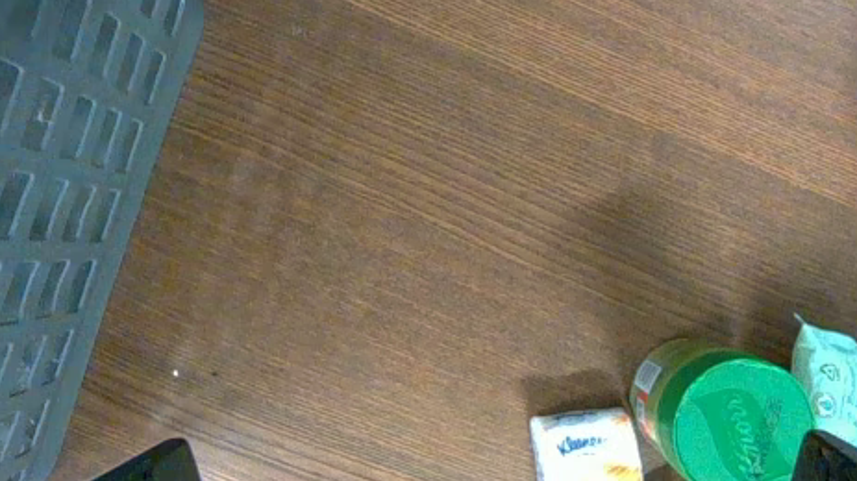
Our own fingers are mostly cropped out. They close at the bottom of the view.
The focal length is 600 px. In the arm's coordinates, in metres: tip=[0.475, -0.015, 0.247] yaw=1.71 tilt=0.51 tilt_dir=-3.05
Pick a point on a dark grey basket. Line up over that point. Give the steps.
Dark grey basket: pixel (58, 12)
Spot straight below the gripper: (488, 340)
Offset right in the image ~ -0.166 m
Offset up in the image ~ 0.132 m
Image right, in the arm's axes = (cos(yaw), sin(yaw)) = (cos(1.71), sin(1.71)) = (-0.139, 0.990)
Image up, in the arm's axes = (-sin(yaw), cos(yaw)) = (-0.990, -0.139)
Move = offset right * image right + offset up * image up = -0.166 * (-0.139, 0.990) + 0.132 * (-0.990, -0.139) = (-0.108, -0.183) m
New position = tip + move = (0.475, -0.015) + (-0.108, -0.183) = (0.367, -0.198) m
Length of the move = sqrt((-0.108)**2 + (-0.183)**2) = 0.212 m
Lined up to begin with (within 0.02 m)? 0.212 >= 0.02, so no
